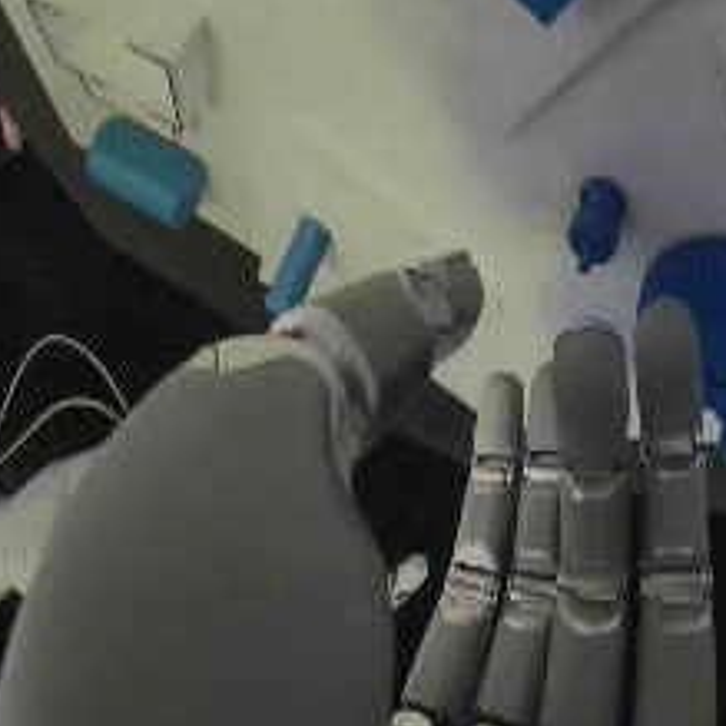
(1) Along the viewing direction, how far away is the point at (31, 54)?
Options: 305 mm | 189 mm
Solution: 189 mm
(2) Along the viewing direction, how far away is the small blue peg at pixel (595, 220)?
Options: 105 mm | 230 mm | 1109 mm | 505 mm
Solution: 105 mm
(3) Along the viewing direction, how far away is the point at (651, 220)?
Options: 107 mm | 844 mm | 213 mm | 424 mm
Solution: 107 mm
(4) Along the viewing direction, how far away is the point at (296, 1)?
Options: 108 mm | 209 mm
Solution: 108 mm
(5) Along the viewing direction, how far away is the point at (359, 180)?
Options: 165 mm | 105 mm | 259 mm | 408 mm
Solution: 165 mm
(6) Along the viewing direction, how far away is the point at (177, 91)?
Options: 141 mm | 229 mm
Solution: 141 mm
